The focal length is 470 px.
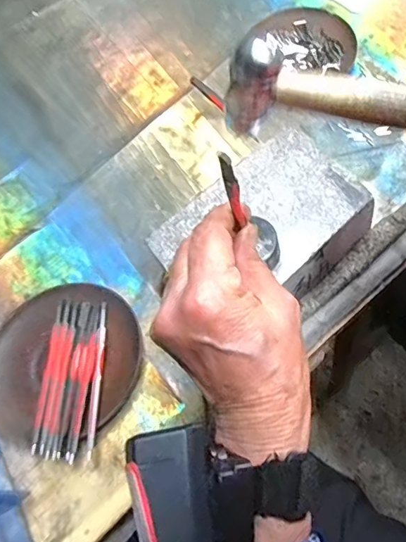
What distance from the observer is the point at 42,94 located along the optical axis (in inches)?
20.19

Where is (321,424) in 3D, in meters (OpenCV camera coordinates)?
(0.211, 0.264, 0.839)

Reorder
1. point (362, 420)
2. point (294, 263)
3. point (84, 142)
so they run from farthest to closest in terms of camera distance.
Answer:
point (362, 420)
point (84, 142)
point (294, 263)

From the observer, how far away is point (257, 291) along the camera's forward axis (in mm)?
247

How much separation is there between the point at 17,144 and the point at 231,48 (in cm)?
23.8

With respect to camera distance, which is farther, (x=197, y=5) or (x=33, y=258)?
(x=197, y=5)

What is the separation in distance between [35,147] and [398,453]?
726 mm

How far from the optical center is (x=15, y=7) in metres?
0.574

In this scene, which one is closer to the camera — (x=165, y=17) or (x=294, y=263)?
(x=294, y=263)

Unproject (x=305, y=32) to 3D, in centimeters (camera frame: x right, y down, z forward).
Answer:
(10.8, -25.4, 46.3)

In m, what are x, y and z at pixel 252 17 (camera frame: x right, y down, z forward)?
(0.055, -0.285, 0.497)

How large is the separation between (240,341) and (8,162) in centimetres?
36.1

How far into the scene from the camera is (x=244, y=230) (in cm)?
26.6

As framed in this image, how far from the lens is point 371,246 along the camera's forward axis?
357 millimetres

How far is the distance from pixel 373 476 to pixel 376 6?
28.25 inches

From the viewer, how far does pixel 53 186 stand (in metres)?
0.459

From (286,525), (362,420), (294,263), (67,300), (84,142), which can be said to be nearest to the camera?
(286,525)

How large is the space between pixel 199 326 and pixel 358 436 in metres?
0.708

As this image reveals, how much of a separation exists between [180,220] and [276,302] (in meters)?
0.134

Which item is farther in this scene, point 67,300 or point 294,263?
point 67,300

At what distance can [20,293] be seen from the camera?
42.7 cm

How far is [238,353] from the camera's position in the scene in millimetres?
223

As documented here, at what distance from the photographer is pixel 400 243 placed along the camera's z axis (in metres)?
0.362
